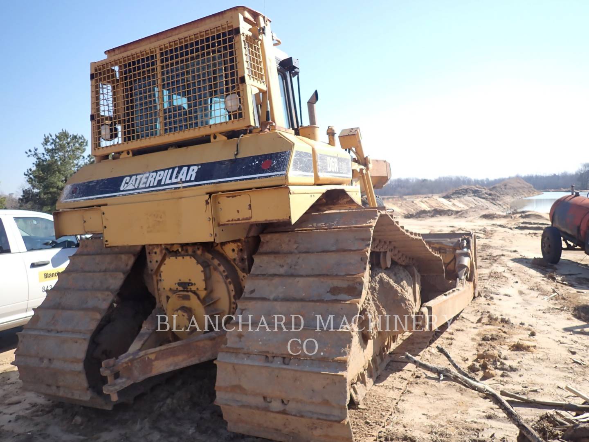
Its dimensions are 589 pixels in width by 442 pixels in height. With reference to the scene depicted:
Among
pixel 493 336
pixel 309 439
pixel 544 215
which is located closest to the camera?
pixel 309 439

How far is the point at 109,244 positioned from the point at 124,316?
2.46ft

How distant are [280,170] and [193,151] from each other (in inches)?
33.8

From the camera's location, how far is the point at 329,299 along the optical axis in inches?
112

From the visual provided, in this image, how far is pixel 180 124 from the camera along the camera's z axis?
372 centimetres

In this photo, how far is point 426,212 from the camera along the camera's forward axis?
96.5 feet

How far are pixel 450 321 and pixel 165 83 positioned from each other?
4.55m

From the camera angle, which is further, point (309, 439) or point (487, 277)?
point (487, 277)

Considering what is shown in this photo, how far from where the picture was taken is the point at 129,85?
4055 millimetres

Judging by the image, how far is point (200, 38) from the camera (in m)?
3.61

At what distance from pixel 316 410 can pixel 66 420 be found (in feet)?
7.75

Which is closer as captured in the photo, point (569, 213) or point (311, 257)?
point (311, 257)

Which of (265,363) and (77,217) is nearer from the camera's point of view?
(265,363)

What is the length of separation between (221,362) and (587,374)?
11.4 ft

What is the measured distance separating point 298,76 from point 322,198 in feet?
4.78

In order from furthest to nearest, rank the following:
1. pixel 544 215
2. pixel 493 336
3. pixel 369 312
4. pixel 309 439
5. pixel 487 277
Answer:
pixel 544 215
pixel 487 277
pixel 493 336
pixel 369 312
pixel 309 439

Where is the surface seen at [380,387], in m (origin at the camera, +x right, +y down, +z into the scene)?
(0.74, 1.45, 3.95)

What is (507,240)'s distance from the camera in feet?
51.1

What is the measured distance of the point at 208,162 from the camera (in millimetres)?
3369

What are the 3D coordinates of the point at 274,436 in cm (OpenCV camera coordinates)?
(-12, 132, 278)

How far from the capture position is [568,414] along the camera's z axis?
312 cm

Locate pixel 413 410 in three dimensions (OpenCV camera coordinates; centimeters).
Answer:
(93, 147, 353)

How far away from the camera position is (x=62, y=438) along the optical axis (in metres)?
3.44
